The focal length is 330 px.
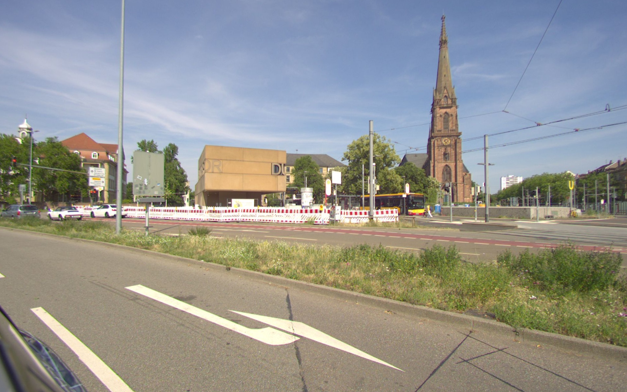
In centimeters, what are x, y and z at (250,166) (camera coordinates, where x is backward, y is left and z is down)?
(-3662, 705, -323)

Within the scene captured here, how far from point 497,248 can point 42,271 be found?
12.9 metres

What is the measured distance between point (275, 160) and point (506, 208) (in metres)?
28.0

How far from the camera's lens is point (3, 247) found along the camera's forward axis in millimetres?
11504

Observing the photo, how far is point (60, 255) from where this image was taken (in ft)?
30.7

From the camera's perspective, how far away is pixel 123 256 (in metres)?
8.95

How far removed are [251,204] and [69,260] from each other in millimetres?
28803

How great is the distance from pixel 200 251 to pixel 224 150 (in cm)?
2781

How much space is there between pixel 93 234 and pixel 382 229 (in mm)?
14312

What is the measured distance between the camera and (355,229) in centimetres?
1915

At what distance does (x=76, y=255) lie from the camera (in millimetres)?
9199

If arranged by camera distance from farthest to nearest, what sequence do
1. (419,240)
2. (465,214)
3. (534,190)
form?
(465,214) > (534,190) > (419,240)

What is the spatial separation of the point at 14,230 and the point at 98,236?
9.04 meters

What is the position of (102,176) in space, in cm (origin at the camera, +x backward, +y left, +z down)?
(-4217, 2750, -247)

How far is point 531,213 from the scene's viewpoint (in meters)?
36.8

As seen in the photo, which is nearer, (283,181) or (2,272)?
(2,272)

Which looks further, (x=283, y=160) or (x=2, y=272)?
(x=283, y=160)

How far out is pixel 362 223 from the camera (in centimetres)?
2105

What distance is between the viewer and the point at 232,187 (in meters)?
35.7

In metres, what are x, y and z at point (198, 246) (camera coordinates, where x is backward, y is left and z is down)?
(-10.15, 3.61, 1.53)

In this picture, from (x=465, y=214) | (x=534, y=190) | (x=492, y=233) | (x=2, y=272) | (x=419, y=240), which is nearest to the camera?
(x=2, y=272)

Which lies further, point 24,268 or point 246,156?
point 246,156

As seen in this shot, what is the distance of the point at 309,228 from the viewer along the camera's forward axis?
19.5 metres
